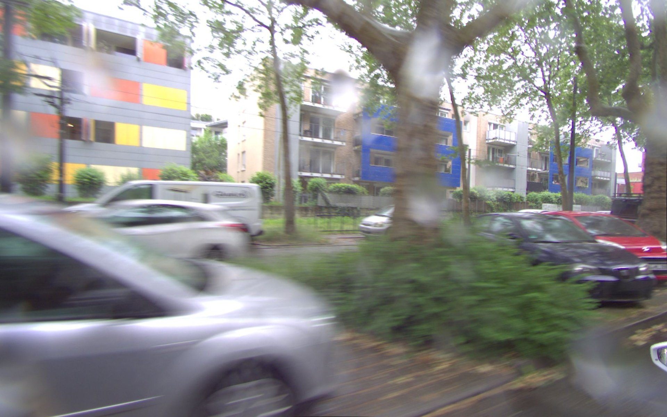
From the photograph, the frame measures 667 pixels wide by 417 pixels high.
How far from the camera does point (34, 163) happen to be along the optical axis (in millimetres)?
17981

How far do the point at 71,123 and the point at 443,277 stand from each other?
25.5 metres

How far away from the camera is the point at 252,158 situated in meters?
30.0

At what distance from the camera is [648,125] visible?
959 cm

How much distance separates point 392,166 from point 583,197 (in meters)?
29.2

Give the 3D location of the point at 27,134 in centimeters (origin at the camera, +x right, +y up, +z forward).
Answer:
(-1825, 434, 2024)

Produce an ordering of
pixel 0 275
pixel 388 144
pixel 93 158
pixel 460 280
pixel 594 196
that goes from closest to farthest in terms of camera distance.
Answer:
pixel 0 275, pixel 460 280, pixel 93 158, pixel 388 144, pixel 594 196

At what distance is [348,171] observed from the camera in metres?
31.8

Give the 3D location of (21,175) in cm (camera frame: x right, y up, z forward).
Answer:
(-1614, 176, 1756)

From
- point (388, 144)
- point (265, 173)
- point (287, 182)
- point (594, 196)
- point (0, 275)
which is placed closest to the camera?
point (0, 275)

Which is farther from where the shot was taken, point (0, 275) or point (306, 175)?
point (306, 175)

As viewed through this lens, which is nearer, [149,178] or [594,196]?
[149,178]

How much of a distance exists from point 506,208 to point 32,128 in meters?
39.9

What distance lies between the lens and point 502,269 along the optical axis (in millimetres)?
4585

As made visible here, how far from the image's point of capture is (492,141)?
135 ft

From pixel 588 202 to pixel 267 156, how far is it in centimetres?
4334

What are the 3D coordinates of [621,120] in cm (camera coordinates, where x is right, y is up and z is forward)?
(882, 270, 1058)

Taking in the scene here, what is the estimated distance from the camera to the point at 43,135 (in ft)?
67.6

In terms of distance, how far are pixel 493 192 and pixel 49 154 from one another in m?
37.4

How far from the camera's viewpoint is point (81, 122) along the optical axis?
21.5 meters

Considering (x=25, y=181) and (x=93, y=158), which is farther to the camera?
(x=93, y=158)

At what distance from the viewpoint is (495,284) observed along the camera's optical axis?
3.87 meters

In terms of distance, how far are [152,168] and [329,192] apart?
40.8 feet
